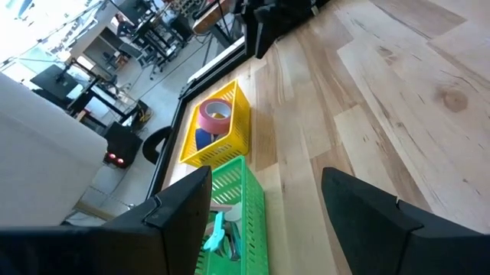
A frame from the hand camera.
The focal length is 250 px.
Question: Tell me the sideways distance I'd have to cover to line up with the pink tape roll.
Answer: Left 60 mm

Question: how far is the pink tape roll in front of gripper along the direction its pointing
Answer: 273 mm

